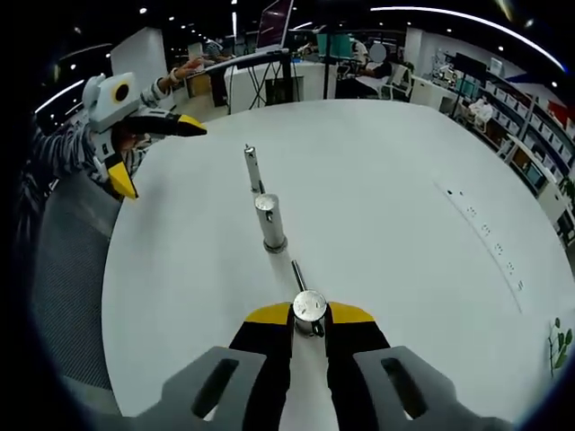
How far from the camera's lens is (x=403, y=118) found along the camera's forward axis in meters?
0.47

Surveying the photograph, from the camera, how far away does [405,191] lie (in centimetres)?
25.2

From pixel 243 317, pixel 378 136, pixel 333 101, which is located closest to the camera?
pixel 243 317

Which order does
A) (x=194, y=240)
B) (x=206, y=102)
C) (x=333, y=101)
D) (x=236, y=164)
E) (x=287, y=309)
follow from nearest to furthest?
(x=287, y=309)
(x=194, y=240)
(x=236, y=164)
(x=333, y=101)
(x=206, y=102)

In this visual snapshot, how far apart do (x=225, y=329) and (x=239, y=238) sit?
10.2cm

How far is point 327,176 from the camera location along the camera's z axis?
10.71 inches

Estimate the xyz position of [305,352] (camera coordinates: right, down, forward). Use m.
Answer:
(0.006, 0.113, 0.132)

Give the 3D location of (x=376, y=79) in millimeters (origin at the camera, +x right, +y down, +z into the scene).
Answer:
(919, -1660, 1654)

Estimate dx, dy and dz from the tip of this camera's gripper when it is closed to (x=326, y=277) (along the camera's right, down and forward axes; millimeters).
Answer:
(22, -5, 51)

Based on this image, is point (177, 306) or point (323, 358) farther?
point (177, 306)

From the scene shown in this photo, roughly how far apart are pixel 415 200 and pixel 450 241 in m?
0.08

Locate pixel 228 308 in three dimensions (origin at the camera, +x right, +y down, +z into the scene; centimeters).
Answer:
(-6.7, 8.4, 15.7)

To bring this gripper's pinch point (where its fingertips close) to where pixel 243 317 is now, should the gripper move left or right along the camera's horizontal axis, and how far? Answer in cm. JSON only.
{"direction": "left", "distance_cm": 5.6}

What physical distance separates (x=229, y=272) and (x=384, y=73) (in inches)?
99.87

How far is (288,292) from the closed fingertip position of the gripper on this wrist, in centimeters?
4.5

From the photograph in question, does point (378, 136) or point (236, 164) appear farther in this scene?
point (378, 136)

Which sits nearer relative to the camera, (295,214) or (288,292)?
(288,292)

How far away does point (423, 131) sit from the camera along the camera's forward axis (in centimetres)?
41.5

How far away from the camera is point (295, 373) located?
0.12m

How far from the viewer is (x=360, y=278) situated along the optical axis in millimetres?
174

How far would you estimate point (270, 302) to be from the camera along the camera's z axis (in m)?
0.16

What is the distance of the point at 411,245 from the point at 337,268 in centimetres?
9.6

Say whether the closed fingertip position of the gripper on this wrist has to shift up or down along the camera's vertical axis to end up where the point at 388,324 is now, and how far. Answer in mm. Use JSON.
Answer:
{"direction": "down", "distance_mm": 36}

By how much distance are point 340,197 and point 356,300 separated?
0.442ft

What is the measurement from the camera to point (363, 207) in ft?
0.76

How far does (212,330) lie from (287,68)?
85.0 centimetres

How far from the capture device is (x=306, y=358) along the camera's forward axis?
0.422 ft
